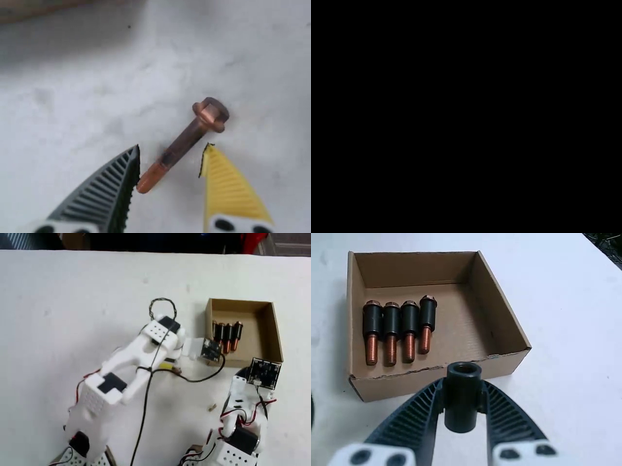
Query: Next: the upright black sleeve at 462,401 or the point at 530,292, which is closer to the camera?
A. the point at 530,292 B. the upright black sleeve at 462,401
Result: B
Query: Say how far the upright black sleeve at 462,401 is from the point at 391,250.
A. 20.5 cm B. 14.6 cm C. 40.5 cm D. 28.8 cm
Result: D
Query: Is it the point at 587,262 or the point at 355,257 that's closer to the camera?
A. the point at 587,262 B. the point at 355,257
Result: B
